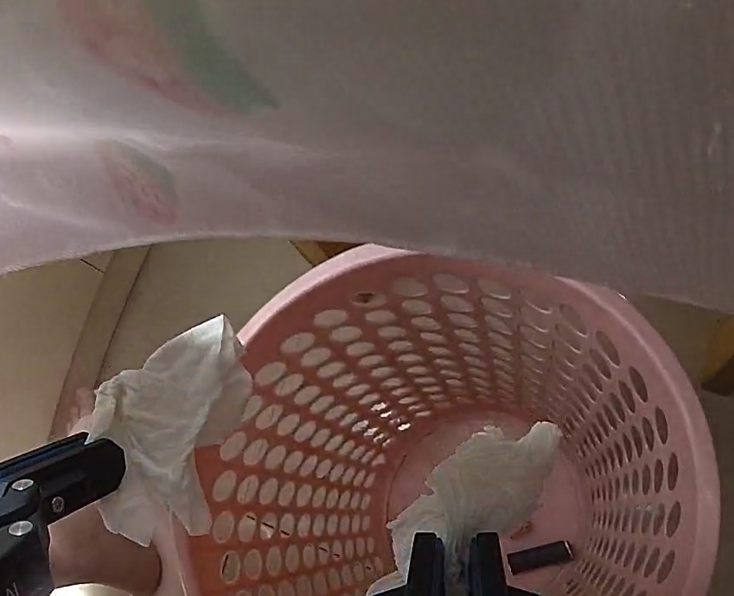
Query: Determine whether the spot at column 437, row 383 or the spot at column 336, row 270 is closer to the camera. Format: JSON
Result: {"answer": "spot at column 336, row 270"}
Query: Find the depth of the spot at column 276, row 556. Give it in mm. Format: JSON
Result: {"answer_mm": 276}
Query: At what distance from the camera does the spot at column 462, row 398 appear (mm)? Format: JSON
Result: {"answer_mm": 396}
Query: What distance separates the spot at column 201, row 429 from the camera (mm)? Format: JSON
Result: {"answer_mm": 169}
Query: Depth estimate for the spot at column 77, row 581, please. Give it in mm. Format: JSON
Result: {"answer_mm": 357}
Query: Could you estimate how far the spot at column 406, row 158 is from the camera (mm)? Format: JSON
Result: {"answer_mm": 58}
Query: In three-dimensional space, how far apart are the spot at column 201, row 429 and the spot at column 462, row 398 (mm)? Format: JSON
Result: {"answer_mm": 264}
